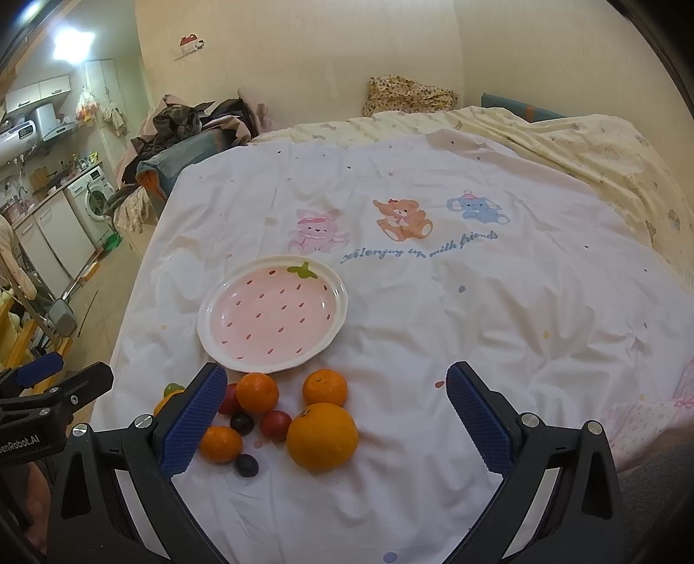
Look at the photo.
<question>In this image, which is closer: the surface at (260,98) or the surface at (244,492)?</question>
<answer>The surface at (244,492) is nearer the lens.</answer>
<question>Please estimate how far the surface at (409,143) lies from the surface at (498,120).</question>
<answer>About 51.0 centimetres.</answer>
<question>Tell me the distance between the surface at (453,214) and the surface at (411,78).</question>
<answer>Close to 149.3 centimetres.</answer>
